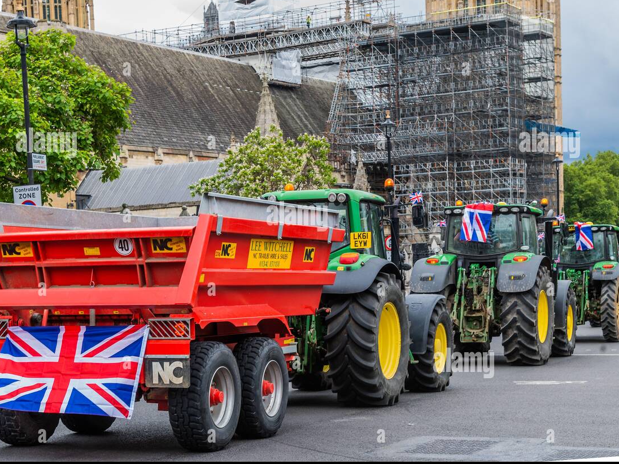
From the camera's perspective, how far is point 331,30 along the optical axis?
247 feet

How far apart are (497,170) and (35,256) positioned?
5660cm

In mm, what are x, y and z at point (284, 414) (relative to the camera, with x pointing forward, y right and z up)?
(10222, -245, -1775)

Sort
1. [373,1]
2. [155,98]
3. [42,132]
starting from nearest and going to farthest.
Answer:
[42,132] < [155,98] < [373,1]

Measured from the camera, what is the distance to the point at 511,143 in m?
64.8

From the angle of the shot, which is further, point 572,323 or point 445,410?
point 572,323

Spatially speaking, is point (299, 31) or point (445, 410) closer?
point (445, 410)

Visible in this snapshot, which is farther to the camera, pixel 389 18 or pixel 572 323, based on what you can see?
pixel 389 18

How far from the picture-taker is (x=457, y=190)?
217 ft

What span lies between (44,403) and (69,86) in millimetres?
22573

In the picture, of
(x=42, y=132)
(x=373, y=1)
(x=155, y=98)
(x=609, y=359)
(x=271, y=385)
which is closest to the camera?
(x=271, y=385)

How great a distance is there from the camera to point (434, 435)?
32.3 ft

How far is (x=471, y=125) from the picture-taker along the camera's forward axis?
64757 millimetres

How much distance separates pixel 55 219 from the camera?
10278 mm

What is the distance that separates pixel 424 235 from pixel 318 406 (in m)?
49.2

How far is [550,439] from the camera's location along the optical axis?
30.6 feet

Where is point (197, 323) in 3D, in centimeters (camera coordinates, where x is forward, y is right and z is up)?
(885, -94, -77)

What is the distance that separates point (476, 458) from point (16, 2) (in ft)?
176

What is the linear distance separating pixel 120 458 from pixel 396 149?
193 feet

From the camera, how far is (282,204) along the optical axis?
10173mm

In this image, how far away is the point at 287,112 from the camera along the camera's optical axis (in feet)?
242

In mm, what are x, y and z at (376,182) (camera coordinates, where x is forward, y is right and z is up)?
(71411, 4541, 3391)

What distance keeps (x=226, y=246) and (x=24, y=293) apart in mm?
1869
